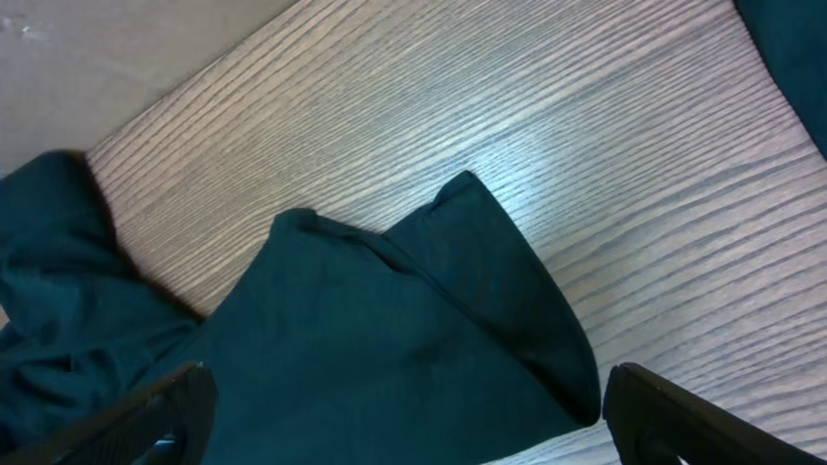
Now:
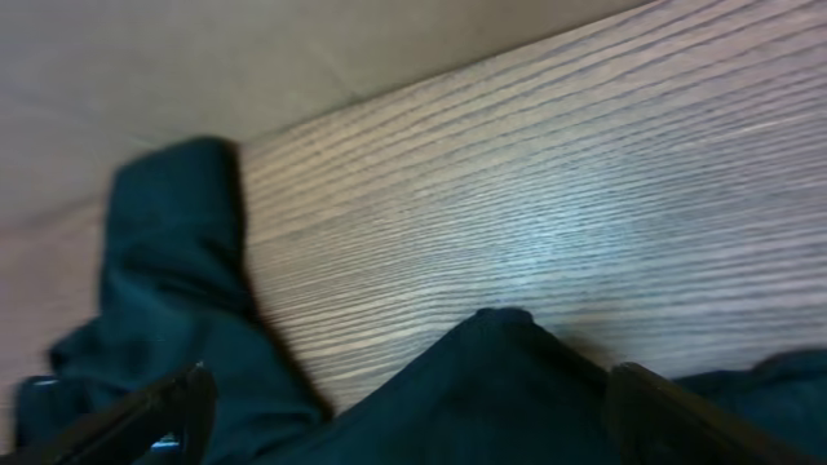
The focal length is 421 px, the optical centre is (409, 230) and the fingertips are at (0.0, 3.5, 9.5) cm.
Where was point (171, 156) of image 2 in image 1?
[24, 175]
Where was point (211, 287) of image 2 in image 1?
[89, 262]
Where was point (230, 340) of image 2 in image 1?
[118, 296]
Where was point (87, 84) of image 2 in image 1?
out of view
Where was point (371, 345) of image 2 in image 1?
[224, 266]
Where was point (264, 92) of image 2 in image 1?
[80, 106]
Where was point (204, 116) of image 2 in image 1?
[40, 136]
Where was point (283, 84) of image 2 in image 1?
[93, 96]
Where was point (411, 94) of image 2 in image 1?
[201, 79]
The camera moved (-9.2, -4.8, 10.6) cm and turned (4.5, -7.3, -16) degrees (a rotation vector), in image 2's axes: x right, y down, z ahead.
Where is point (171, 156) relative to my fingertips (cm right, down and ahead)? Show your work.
Match in image 1: (24, 175)
Lens distortion: small, but the point shifts too little to triangulate reliably
Depth ≈ 28.5 cm
Right of the camera ≈ -16.3 cm
Down from the camera ≈ -5.0 cm
From the fingertips = (right, down, depth) − fingertips = (-16.3, -5.0, 28.5) − (0.0, 3.5, 9.5) = (-16.3, -8.5, 19.0) cm
Between the fingers? no
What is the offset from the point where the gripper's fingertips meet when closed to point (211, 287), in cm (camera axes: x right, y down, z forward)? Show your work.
Match in image 1: (89, 262)
Lens distortion: small
With the camera's turn undone = (89, 262) rotated by (-4.5, 7.3, 16) degrees = (165, 216)
Parallax in y = 216 − 287 = -71 px
Pixels from centre = 216 − 230 = -14 px
Depth = (focal length × move down − pixels from centre × move ahead) ÷ parallax = (421 × (-4.8) − (-14) × 10.6) ÷ (-71) = (-2020.8 − (-148.4)) ÷ (-71) = -1872.4 ÷ (-71) = 26.4 cm
Right of the camera = (x − centre x) × depth ÷ focal length = (211 − 409) × 26.4 ÷ 421 = -12.4 cm
Down from the camera = (y − centre y) × depth ÷ focal length = (287 − 230) × 26.4 ÷ 421 = 3.6 cm
From the fingertips = (right, down, depth) − fingertips = (-12.4, 3.6, 26.4) − (0.0, 3.5, 9.5) = (-12.4, 0.1, 16.9) cm
Between the fingers? no
